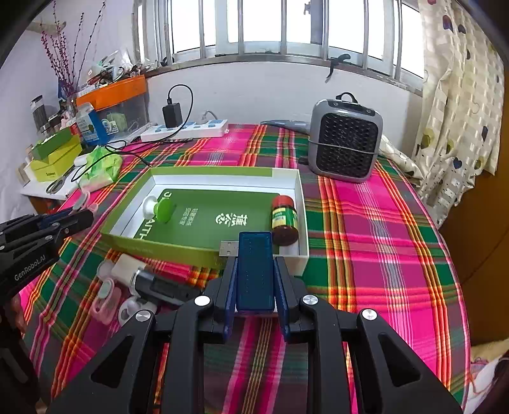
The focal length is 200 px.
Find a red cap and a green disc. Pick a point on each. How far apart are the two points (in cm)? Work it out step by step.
Red cap: pixel (280, 200), depth: about 22.7 cm
Green disc: pixel (163, 210), depth: about 22.9 cm
Offset in the image plane: about 14.5 cm
Depth offset = 22.9 - 22.7 = 0.2 cm
Total distance = sqrt(offset in the image plane^2 + depth offset^2) = sqrt(14.5^2 + 0.2^2) = 14.5 cm
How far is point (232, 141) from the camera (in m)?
0.434
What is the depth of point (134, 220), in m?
0.246
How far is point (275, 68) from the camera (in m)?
0.502
